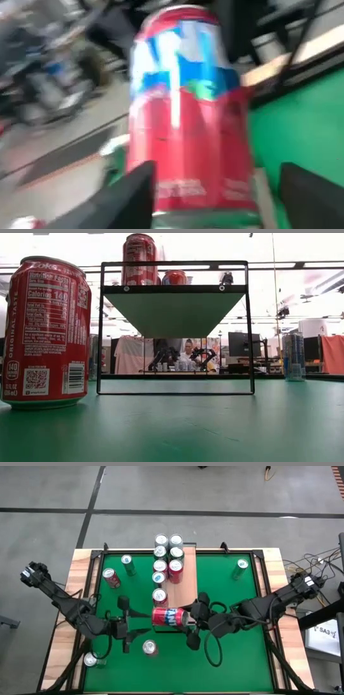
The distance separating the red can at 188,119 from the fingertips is 0.030 m.
